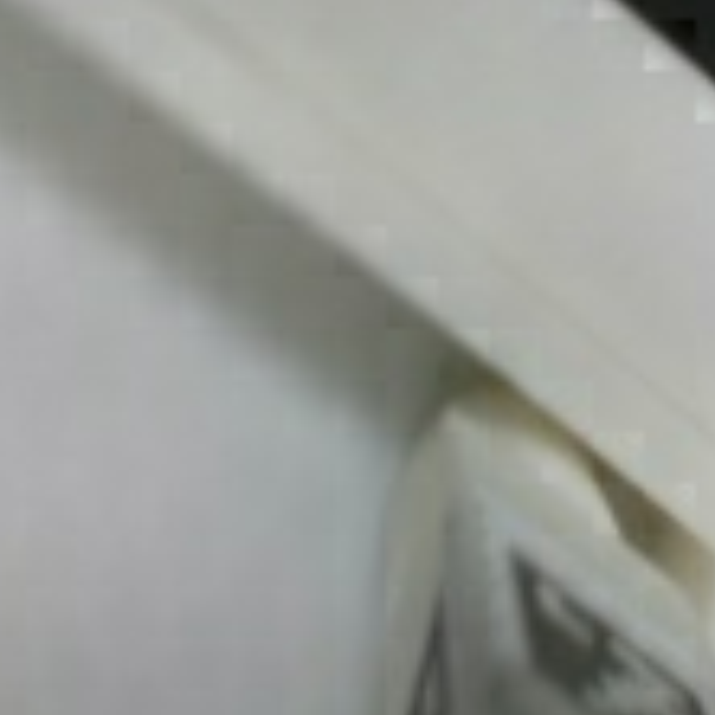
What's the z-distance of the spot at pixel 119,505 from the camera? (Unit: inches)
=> around 5.8 in
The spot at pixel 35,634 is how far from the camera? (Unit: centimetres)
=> around 14.9 cm
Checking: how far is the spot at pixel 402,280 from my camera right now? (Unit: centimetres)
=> around 11.4 cm
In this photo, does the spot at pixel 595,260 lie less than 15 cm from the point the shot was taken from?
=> yes
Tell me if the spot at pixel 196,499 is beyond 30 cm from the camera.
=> no
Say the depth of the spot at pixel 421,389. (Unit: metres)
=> around 0.141 m
